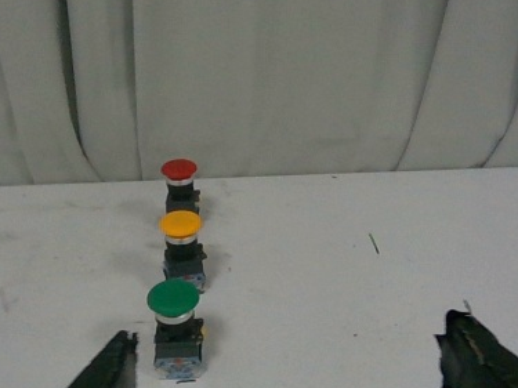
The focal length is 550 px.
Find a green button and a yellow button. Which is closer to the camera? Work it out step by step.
Green button: at (173, 298), depth ≈ 39.7 cm
Yellow button: at (180, 222), depth ≈ 48.7 cm
Comparison: 39.7 < 48.7
Closer: green button
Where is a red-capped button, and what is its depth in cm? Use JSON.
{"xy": [176, 170], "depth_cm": 58.1}
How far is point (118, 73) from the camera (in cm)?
61.9
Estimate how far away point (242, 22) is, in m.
0.588
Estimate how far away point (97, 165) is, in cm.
70.0
